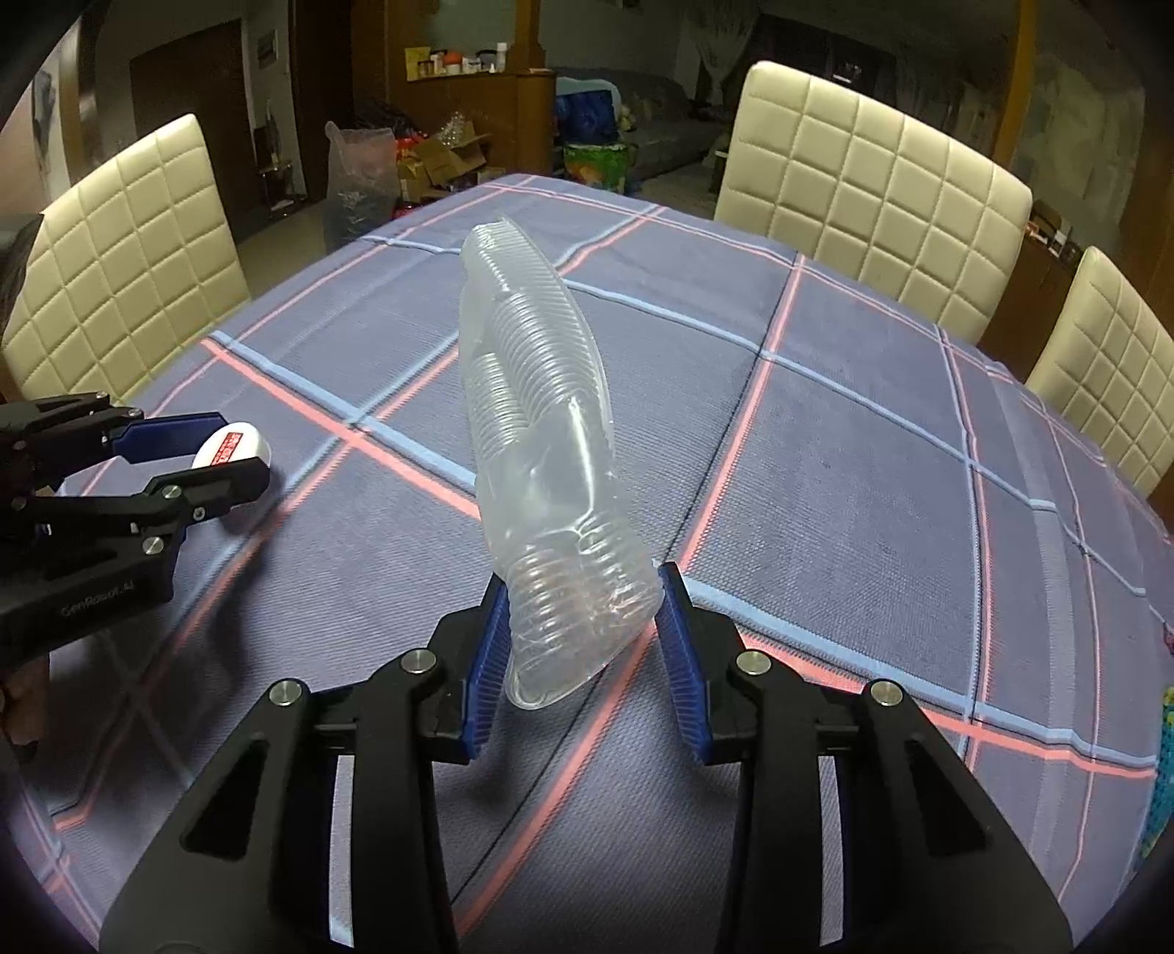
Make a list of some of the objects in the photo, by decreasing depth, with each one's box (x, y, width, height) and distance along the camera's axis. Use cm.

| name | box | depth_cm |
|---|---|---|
| gray sofa | [555, 68, 172, 113] | 278.3 |
| green container | [564, 143, 66, 51] | 210.0 |
| blue bag | [555, 90, 64, 55] | 198.0 |
| cardboard box | [397, 156, 35, 48] | 180.5 |
| cardboard box | [412, 122, 77, 64] | 173.3 |
| clear plastic bag | [323, 121, 78, 130] | 164.8 |

